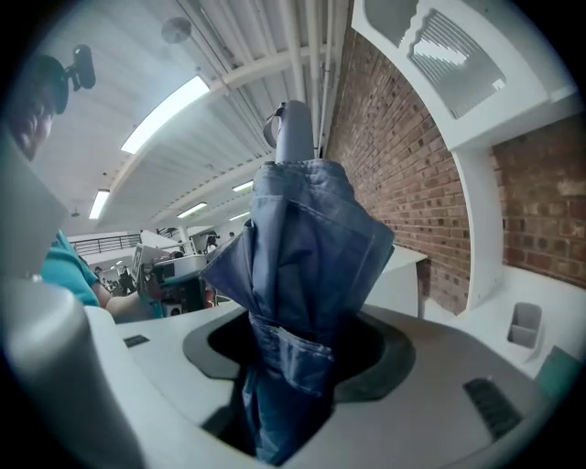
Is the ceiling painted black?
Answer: No, the ceiling is white.
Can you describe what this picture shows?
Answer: A folded blue umbrella stands upright in a dark opening in a pale surface, in a large room with a brick wall, a white ceiling with long lights, and a person in a teal top on the left.
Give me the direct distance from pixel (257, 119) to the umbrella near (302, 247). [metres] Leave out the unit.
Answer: 2.51
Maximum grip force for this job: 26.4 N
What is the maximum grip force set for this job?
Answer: 26.4 N
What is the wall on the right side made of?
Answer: It is made of brick.
